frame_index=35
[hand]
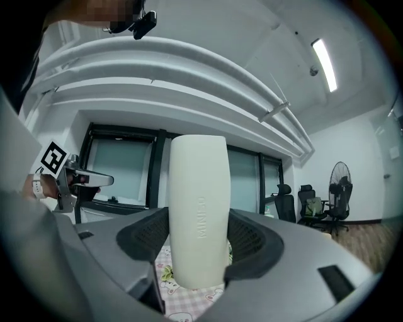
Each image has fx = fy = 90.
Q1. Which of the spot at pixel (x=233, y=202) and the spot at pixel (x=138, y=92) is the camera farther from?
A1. The spot at pixel (x=233, y=202).

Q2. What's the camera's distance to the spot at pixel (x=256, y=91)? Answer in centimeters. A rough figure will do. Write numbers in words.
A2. Sixty-five centimetres.

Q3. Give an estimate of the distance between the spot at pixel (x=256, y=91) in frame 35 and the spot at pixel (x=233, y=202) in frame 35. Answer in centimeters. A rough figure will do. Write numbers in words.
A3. One hundred thirty-four centimetres.

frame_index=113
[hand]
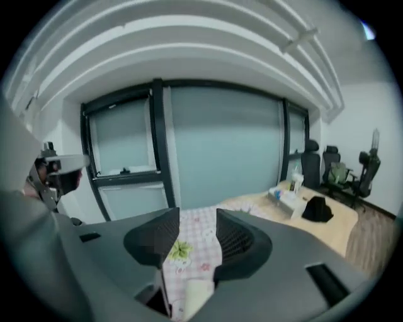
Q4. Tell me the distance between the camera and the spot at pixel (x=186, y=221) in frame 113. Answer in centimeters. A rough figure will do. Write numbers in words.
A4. Fifty centimetres.

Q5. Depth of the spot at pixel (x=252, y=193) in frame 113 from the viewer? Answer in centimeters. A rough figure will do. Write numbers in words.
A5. One hundred twenty-four centimetres.

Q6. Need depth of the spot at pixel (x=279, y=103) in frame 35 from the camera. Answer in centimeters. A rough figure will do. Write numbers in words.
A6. Seventy-two centimetres.

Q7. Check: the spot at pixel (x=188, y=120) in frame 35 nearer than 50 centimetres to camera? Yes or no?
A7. No.

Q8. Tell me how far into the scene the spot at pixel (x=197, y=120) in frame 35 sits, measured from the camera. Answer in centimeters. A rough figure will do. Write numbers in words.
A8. Ninety centimetres.

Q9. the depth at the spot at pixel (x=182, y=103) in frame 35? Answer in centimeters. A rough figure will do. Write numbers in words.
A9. Eighty-six centimetres.

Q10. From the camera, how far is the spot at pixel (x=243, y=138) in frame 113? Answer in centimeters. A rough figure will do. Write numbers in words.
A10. One hundred three centimetres.

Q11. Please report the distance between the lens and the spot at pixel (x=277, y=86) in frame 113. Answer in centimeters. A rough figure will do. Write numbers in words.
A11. Seventy-six centimetres.

